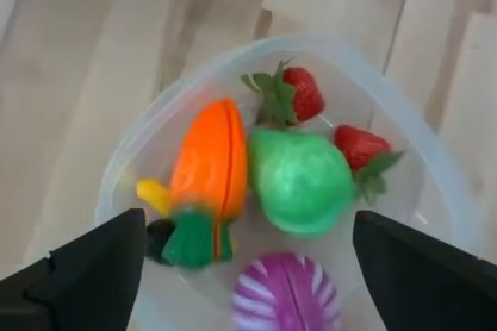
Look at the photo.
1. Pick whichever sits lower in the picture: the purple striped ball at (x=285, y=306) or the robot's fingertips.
In the picture, the purple striped ball at (x=285, y=306) appears lower than the robot's fingertips.
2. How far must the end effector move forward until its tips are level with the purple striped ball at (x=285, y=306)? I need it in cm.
The forward offset of the purple striped ball at (x=285, y=306) from the gripper's fingertips along the approach axis is 5.8 centimeters.
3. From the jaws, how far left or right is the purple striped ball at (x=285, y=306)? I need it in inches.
Lining my fingers up with the purple striped ball at (x=285, y=306) takes a sideways move of 0.9 inches right.
